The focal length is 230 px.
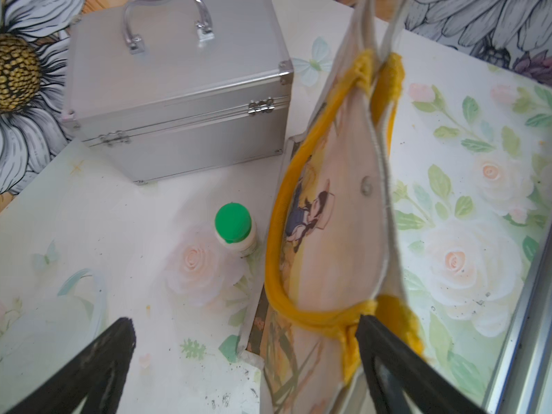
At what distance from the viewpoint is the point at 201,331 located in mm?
308

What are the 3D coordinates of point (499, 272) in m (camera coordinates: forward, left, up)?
(0.355, -0.296, -0.082)

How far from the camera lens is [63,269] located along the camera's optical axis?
32.0 cm

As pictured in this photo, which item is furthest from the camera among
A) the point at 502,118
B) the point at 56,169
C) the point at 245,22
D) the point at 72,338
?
the point at 502,118

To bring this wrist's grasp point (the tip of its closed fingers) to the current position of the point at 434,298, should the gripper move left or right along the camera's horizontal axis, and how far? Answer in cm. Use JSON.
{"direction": "right", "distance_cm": 21.9}

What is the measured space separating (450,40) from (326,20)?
0.267 m

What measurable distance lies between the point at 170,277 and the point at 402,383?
318mm

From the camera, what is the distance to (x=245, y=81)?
0.797ft

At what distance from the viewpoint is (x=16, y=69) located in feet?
0.919

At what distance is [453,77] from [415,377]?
0.531 meters

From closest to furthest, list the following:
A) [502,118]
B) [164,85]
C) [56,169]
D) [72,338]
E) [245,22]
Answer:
1. [164,85]
2. [245,22]
3. [72,338]
4. [56,169]
5. [502,118]

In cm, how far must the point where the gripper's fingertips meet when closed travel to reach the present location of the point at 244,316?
24.2

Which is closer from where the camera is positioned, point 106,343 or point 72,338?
point 106,343

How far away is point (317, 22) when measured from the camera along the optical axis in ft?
1.586

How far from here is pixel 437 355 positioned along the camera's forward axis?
32.1 cm

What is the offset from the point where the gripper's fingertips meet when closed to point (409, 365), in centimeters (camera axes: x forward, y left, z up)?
(-2.1, -5.1, 0.4)

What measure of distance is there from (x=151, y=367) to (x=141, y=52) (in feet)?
1.205

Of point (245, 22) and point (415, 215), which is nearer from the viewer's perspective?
point (245, 22)

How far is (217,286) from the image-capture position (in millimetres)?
326

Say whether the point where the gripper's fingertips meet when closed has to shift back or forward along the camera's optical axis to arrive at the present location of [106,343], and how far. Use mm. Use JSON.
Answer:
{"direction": "back", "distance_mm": 23}

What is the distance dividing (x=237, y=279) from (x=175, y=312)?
0.096 m

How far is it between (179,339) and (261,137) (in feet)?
0.933

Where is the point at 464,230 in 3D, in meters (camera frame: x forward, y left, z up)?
(0.369, -0.265, -0.031)

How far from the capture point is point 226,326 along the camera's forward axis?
312 millimetres

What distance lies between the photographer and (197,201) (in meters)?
0.361

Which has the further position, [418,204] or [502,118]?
[502,118]

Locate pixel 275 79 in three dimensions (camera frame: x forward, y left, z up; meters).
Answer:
(0.250, 0.002, 0.130)
